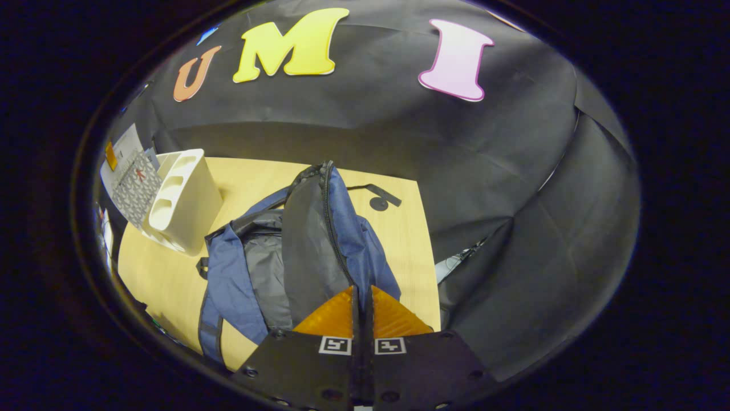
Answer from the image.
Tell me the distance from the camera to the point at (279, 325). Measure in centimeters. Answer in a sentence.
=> The camera sees the point at (279, 325) at a depth of 27.7cm.
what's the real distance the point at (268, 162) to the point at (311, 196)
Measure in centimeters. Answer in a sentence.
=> Measured point to point, the point at (268, 162) and the point at (311, 196) are 57.3cm apart.
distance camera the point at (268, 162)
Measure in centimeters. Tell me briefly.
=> The point at (268, 162) lies at roughly 60.8cm from the camera.
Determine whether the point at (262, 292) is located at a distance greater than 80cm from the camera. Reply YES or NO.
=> NO
